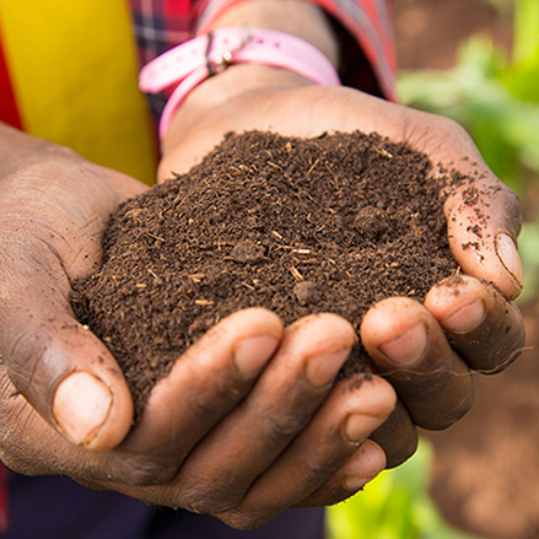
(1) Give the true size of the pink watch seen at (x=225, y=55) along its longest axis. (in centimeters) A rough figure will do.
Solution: Maybe 6 centimeters.
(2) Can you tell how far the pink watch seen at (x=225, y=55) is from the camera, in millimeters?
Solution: 345 millimeters, roughly.
